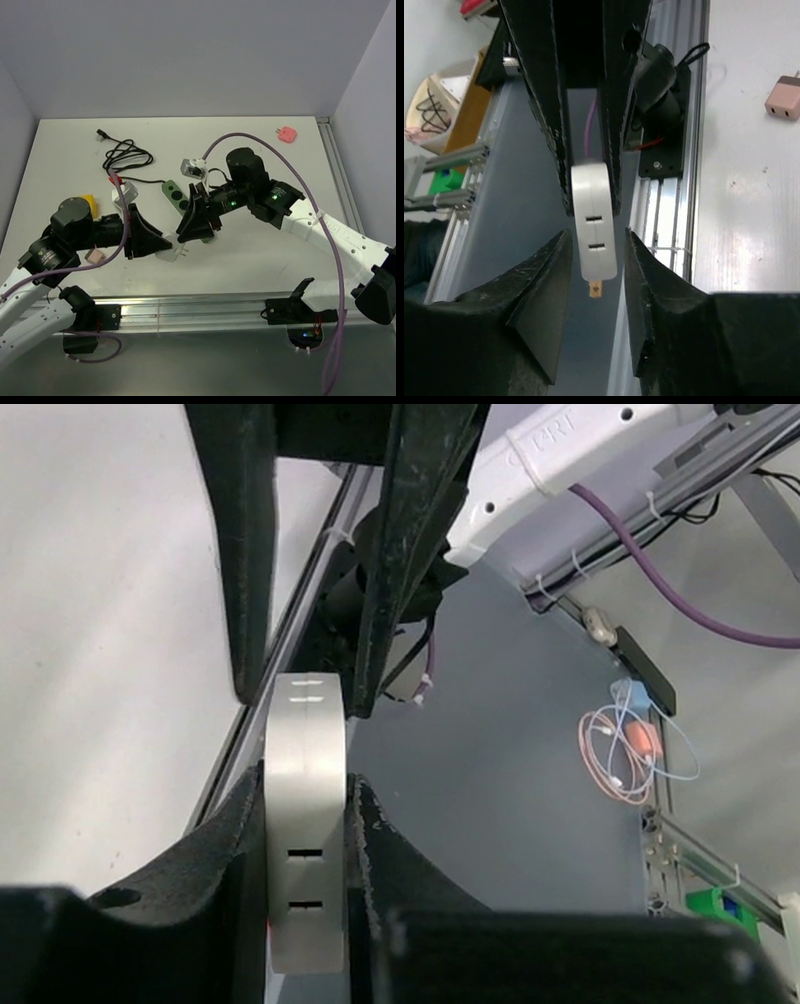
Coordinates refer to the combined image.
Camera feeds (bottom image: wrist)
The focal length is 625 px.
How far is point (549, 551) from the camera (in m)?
0.81
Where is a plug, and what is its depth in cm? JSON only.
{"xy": [306, 836], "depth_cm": 12.7}
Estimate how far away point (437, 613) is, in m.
0.70
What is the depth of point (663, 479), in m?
0.70
